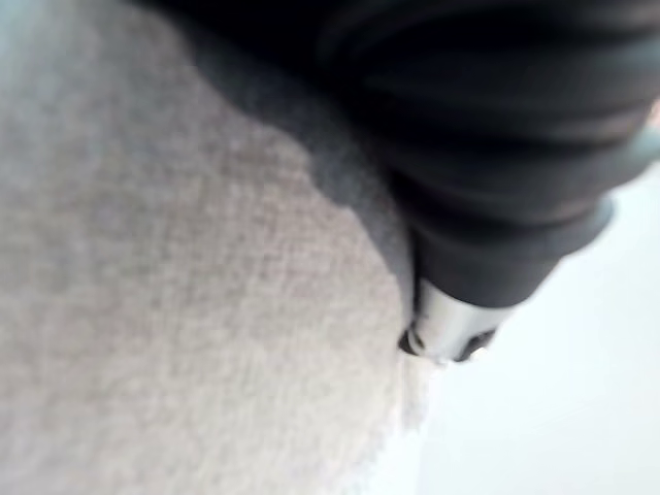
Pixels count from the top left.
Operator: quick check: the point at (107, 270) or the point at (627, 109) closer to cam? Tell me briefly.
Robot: Looks like the point at (107, 270).
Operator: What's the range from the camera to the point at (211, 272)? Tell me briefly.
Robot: 65 mm from the camera.
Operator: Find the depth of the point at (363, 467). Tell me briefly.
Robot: The depth is 98 mm.
